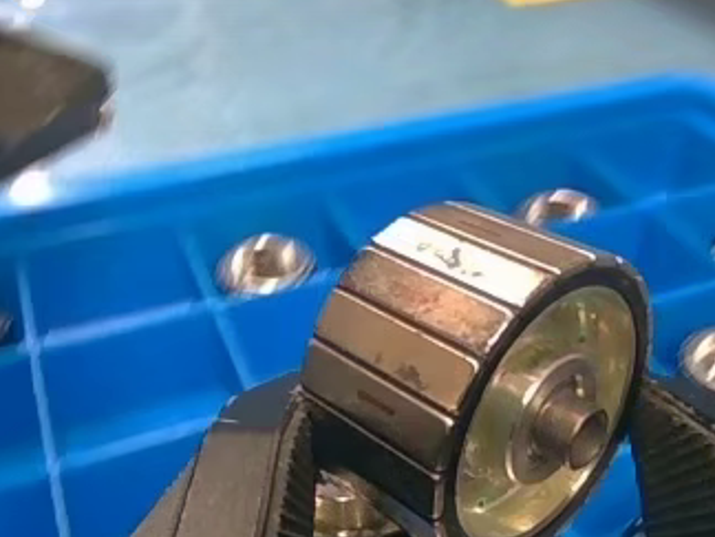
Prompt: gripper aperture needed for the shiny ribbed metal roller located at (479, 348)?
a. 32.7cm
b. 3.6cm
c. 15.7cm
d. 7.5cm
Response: b. 3.6cm

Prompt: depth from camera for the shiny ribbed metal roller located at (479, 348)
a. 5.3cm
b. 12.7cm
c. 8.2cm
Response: c. 8.2cm

